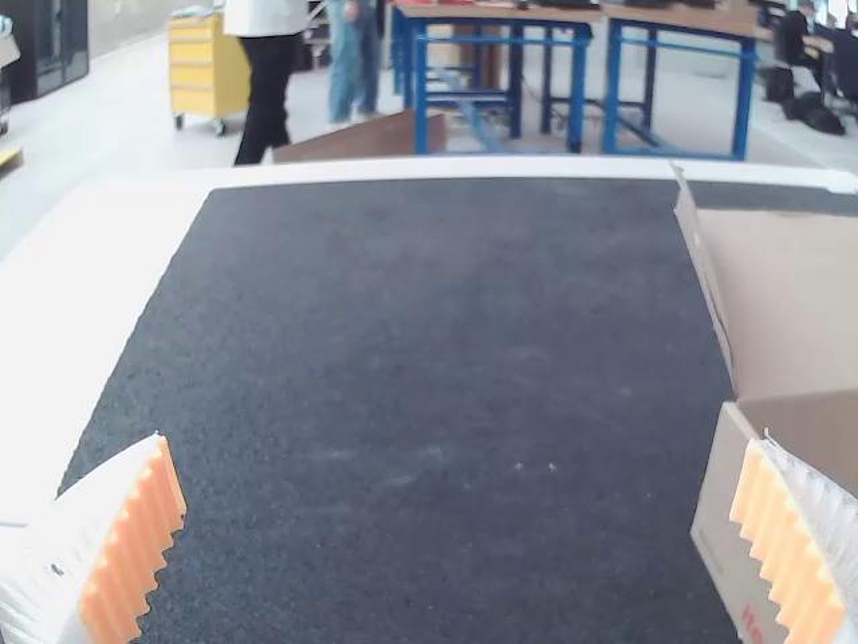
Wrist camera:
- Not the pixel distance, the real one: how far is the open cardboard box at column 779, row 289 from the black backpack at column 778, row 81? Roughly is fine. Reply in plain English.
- Straight-line distance, the open cardboard box at column 779, row 289 to the black backpack at column 778, row 81: 700 centimeters.
